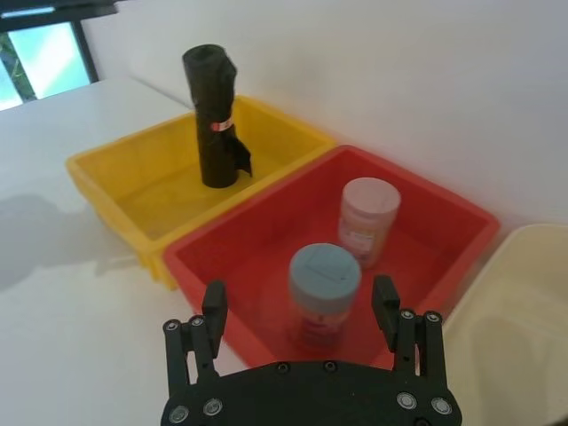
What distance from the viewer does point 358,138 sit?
1.321 ft

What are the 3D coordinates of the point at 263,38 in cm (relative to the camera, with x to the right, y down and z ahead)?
(-2.7, -21.4, 42.5)

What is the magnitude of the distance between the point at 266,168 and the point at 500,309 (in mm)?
302

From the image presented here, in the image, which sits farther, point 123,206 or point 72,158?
point 123,206

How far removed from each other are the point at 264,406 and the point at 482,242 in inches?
9.90

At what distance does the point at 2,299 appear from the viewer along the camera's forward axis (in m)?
0.320

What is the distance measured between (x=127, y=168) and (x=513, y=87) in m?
0.389

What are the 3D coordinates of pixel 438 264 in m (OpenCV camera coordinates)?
(0.154, 0.051, 0.348)

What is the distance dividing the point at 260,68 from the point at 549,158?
33.4 cm

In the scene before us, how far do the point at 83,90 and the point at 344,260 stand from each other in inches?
23.86

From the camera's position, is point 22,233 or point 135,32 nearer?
point 22,233

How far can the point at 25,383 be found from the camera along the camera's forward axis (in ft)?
0.891

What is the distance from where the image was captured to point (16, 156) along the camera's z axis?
47.3cm

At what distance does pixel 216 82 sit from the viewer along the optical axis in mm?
336

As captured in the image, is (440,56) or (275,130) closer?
(440,56)

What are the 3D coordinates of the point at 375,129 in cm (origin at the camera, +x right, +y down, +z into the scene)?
(9.9, -9.2, 38.2)

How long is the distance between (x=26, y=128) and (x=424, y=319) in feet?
2.019

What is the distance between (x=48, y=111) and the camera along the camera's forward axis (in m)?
0.563

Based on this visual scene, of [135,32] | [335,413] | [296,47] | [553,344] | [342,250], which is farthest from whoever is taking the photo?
[135,32]

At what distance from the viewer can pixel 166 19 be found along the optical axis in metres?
0.530

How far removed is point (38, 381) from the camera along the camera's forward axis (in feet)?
0.894

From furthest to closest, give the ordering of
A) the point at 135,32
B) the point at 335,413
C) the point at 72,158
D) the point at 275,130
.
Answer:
the point at 135,32 > the point at 275,130 > the point at 72,158 > the point at 335,413

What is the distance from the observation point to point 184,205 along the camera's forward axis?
0.408 meters
